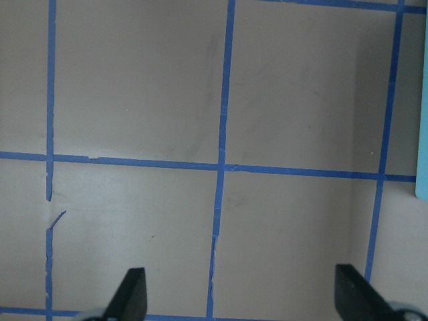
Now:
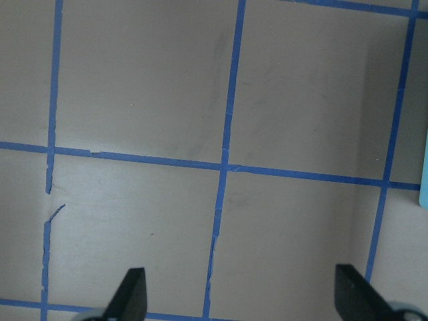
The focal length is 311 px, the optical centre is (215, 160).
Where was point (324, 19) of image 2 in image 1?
[313, 18]
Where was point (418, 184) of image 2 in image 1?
[413, 176]
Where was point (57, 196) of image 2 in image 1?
[58, 203]
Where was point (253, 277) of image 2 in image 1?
[255, 275]
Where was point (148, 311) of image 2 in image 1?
[151, 312]
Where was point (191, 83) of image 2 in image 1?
[185, 86]
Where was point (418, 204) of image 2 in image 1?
[414, 196]
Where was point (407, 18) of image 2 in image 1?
[394, 13]
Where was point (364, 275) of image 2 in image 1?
[364, 270]
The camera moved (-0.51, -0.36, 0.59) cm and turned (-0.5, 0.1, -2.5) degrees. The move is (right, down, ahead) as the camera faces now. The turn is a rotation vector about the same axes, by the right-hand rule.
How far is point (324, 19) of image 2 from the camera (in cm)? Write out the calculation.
Same point in image 1: (313, 18)
Lens distortion: small
With the camera's turn undone = (313, 18) rotated by (0.5, -0.1, 2.5) degrees = (319, 19)
Parallax in x = 319 - 324 = -5 px, too small to triangulate
Depth ≈ 42.7 cm
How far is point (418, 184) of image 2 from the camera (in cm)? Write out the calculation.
Same point in image 1: (413, 176)
Lens distortion: small
With the camera's turn undone = (413, 176) rotated by (0.5, -0.1, 2.5) degrees = (411, 182)
Parallax in x = 411 - 418 = -7 px, too small to triangulate
Depth ≈ 46.0 cm
